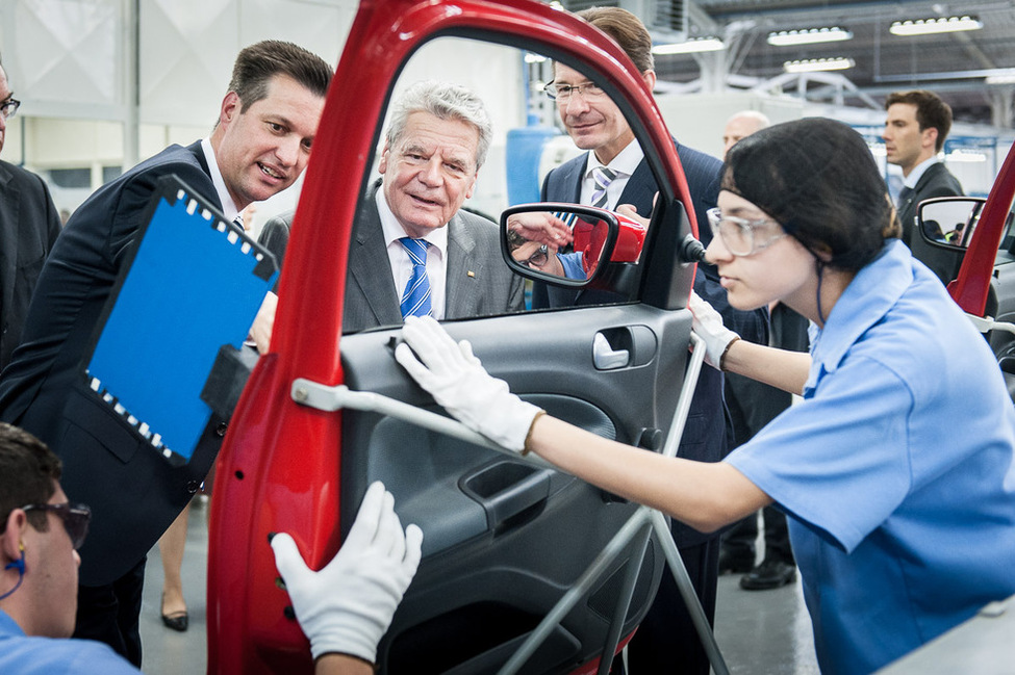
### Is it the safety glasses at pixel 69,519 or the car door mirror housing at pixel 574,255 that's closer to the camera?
The safety glasses

